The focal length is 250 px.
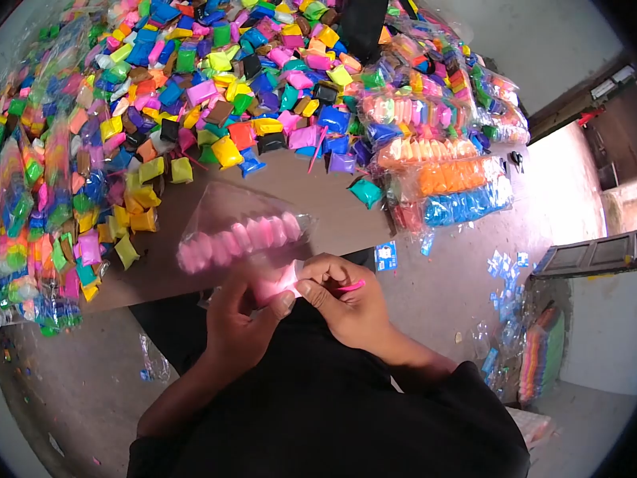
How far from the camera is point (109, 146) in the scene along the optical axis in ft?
1.16

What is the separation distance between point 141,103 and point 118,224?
0.903ft

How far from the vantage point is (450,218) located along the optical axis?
0.38 metres

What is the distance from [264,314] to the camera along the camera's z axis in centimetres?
25.3

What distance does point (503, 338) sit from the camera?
4.146ft

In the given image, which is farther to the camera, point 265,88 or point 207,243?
point 265,88

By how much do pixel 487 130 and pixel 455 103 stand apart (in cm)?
27.9

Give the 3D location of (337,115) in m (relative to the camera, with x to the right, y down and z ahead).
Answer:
(0.043, -0.259, 0.469)

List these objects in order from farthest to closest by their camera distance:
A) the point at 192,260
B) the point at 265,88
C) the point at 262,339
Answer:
the point at 265,88, the point at 192,260, the point at 262,339

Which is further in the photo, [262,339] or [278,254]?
[278,254]

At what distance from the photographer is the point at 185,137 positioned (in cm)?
43.2

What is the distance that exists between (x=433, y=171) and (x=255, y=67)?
1.430ft

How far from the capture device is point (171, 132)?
425 mm

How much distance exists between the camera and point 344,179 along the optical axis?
20.06 inches

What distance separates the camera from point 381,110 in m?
0.41

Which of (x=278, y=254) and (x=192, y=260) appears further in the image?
(x=278, y=254)

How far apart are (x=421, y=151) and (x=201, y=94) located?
46.9 cm

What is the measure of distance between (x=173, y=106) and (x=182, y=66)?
0.10m

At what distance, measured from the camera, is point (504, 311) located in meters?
1.30

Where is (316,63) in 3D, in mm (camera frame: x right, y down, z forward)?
(3, -420, 475)

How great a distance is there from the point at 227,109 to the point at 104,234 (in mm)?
371

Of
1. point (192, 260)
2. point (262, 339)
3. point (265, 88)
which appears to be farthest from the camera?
point (265, 88)

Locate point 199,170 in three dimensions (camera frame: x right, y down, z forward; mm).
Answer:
(-245, -144, 451)
